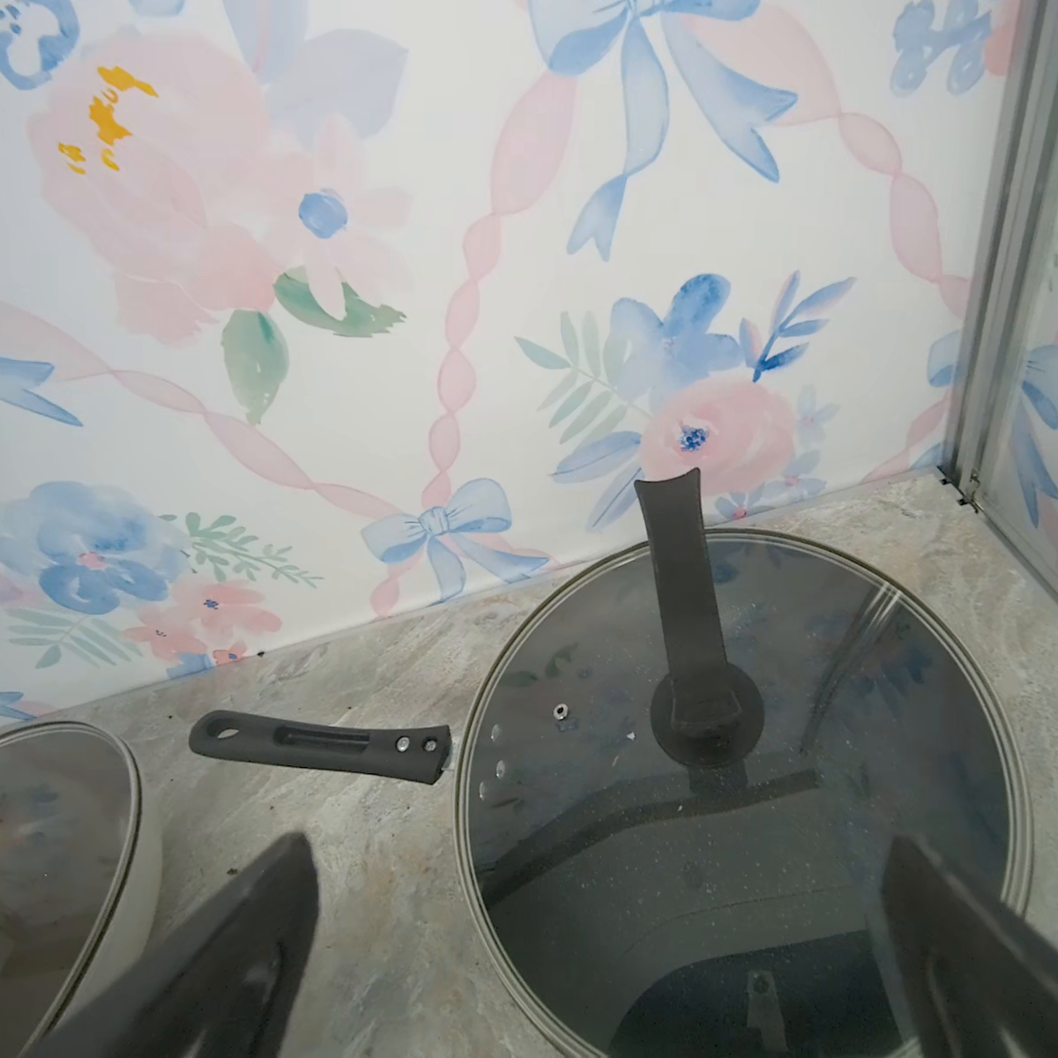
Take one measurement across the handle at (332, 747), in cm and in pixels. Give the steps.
Physical size ≈ 17.0 cm
Edges: (189, 737), (448, 756)
Size in the image = √((448 − 189)² + (756 − 737)²) = 260 px
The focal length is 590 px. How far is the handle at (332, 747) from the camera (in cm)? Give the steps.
Distance from the camera = focal length × physical size ÷ size in the image = 590 × 17.0 ÷ 260 = 38.6 cm
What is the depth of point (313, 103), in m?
0.377
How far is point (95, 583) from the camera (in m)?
0.553
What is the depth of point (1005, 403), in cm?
53.7
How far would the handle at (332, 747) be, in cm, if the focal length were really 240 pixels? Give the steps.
Distance from the camera = focal length × physical size ÷ size in the image = 240 × 17.0 ÷ 260 = 15.7 cm
